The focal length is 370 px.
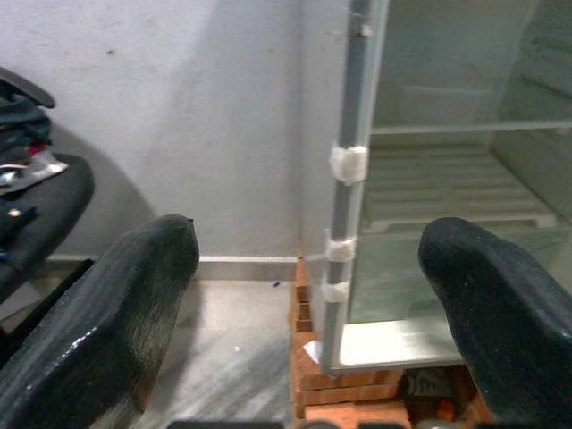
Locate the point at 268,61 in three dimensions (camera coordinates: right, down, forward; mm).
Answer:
(-40, -326, 761)

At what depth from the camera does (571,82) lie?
0.56 m

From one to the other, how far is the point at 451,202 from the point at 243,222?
1.802 feet

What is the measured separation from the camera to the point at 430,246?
9.6 cm

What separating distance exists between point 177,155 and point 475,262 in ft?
2.86

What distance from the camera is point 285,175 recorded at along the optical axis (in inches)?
35.66

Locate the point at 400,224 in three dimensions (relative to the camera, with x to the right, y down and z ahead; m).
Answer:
(0.177, 0.015, 0.565)

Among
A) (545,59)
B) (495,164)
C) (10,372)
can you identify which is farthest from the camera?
(495,164)

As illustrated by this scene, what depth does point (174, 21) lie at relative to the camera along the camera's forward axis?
0.72m

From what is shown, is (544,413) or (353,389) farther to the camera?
(353,389)

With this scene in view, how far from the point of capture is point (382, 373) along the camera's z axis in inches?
27.40

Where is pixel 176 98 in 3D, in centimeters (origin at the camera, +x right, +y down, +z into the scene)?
(-24.9, -26.1, 80.6)

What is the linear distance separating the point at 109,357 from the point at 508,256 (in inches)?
3.06

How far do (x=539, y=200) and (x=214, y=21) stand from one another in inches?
27.26

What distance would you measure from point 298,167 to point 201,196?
0.859 feet

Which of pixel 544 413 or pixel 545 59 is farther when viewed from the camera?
pixel 545 59

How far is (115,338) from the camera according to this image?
0.200ft

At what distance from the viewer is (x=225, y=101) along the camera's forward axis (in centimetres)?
81.0

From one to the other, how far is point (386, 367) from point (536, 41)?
0.64 meters

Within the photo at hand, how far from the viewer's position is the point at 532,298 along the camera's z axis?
63mm

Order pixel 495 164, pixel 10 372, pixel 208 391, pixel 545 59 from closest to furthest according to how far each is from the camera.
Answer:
pixel 10 372, pixel 545 59, pixel 495 164, pixel 208 391

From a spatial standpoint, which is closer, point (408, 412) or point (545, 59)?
point (545, 59)

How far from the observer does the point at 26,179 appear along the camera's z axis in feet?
2.19
